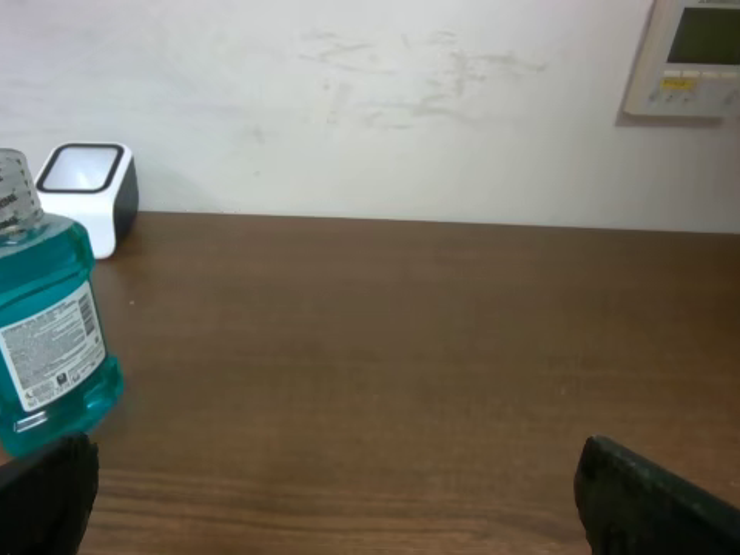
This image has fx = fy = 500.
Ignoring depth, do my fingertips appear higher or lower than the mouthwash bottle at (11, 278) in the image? Lower
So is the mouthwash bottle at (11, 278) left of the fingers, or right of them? left
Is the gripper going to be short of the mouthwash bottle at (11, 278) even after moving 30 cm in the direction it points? No
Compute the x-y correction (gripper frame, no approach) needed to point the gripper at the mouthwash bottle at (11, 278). Left by 16.1 cm; down by 3.2 cm
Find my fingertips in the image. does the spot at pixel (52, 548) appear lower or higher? Lower
